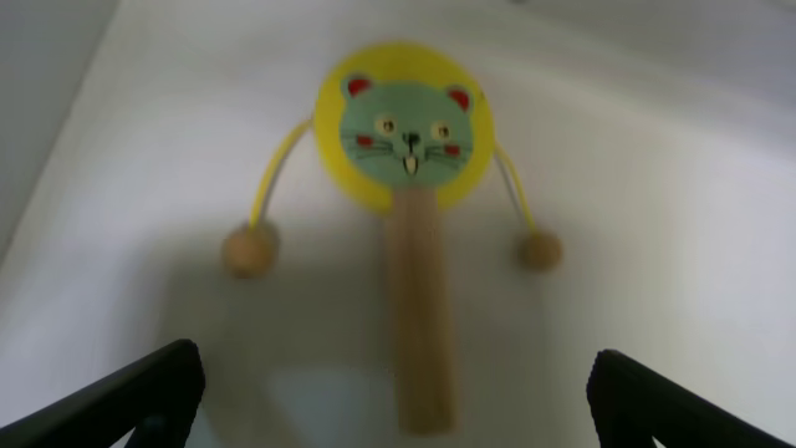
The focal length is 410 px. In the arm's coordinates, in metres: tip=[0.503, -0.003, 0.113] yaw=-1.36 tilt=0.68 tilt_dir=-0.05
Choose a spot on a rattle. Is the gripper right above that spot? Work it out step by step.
Rattle: at (404, 125)
Spot straight below the gripper: (382, 342)
Error right in the picture ≈ 0.002 m
Error up in the picture ≈ 0.063 m
Picture right, in the arm's axes = (cos(yaw), sin(yaw)) = (cos(-1.36), sin(-1.36)) = (0.209, -0.978)
Picture up, in the arm's axes = (-sin(yaw), cos(yaw)) = (0.978, 0.209)
Move = error right · picture right + error up · picture up = 0.002 · (0.209, -0.978) + 0.063 · (0.978, 0.209) = (0.062, 0.011) m
Goal = tip + move = (0.503, -0.003) + (0.062, 0.011) = (0.565, 0.008) m
Distance to move = √(0.062² + 0.011²) = 0.063 m
Lined up (within 0.02 m)? 0.063 ≥ 0.02, so no
